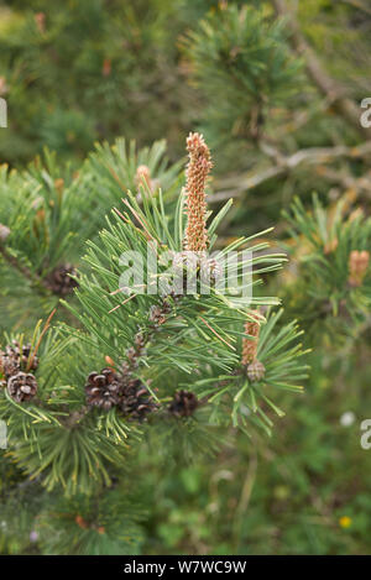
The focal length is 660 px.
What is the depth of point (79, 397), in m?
0.403
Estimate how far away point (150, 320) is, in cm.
36.3
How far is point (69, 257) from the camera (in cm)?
49.0
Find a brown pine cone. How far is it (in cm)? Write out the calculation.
Position in the image: (136, 401)
Endpoints: (130, 380), (142, 419)
Span in the image = √((142 - 130)² + (419 - 380)²) = 41 px
True span ≈ 2.5 cm
Depth = focal length × true span / span in the image = 660 × 2.5 / 41 = 40.2 cm
